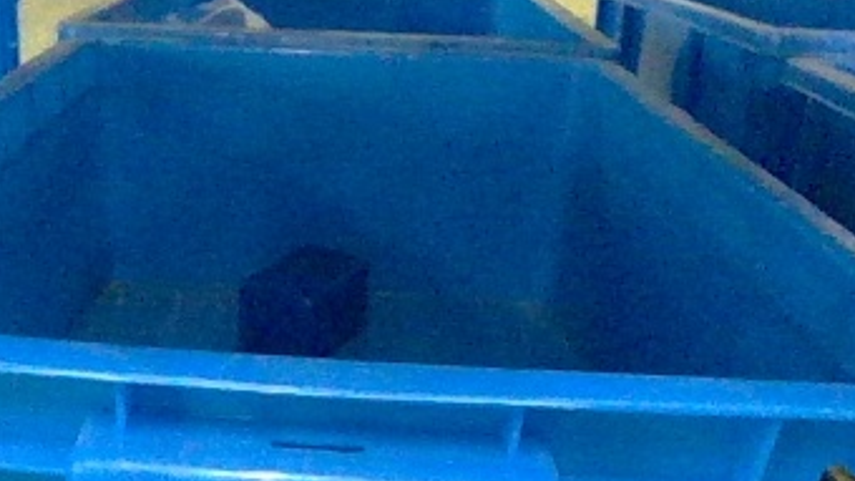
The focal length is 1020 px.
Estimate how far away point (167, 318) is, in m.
0.606
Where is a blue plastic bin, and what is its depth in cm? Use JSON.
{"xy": [313, 6], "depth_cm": 99.4}
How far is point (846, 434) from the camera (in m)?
0.210
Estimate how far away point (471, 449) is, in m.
0.210
